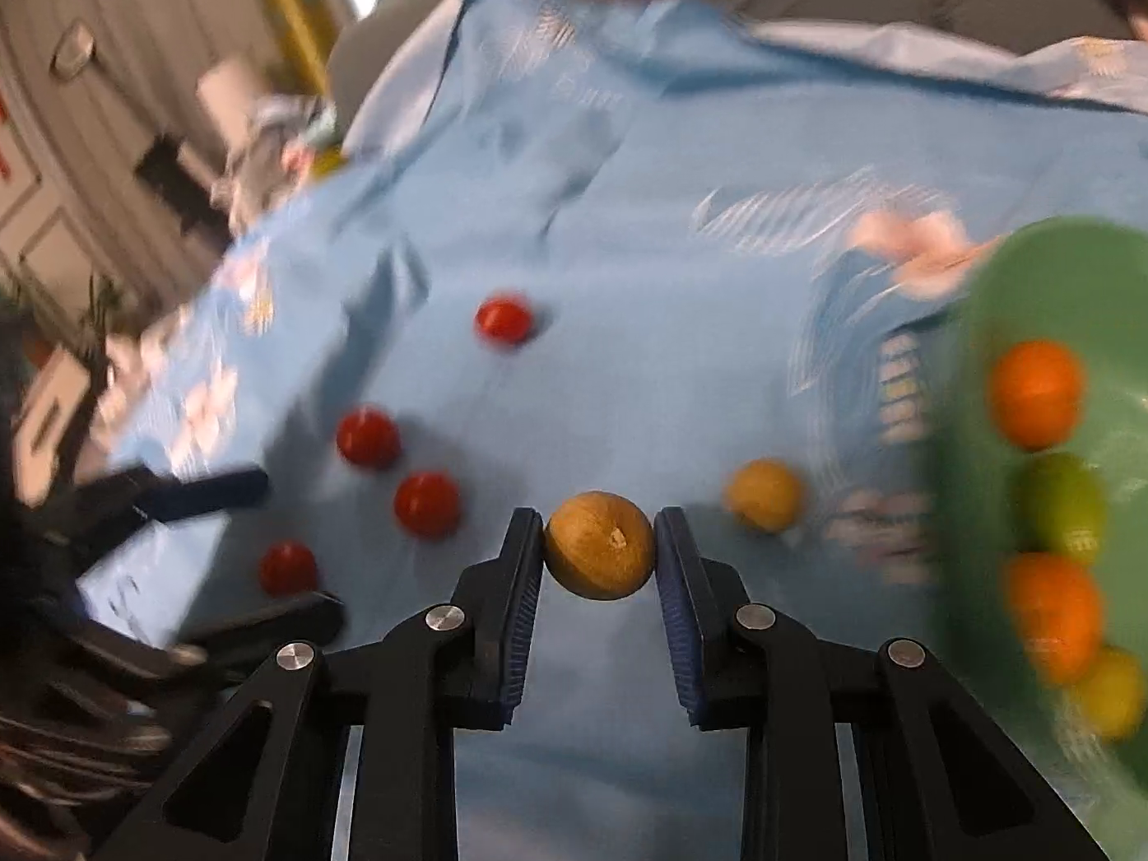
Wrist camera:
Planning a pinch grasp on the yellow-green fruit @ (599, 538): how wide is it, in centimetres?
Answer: ~2.4 cm
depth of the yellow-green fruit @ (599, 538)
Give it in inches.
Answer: ~4.2 in
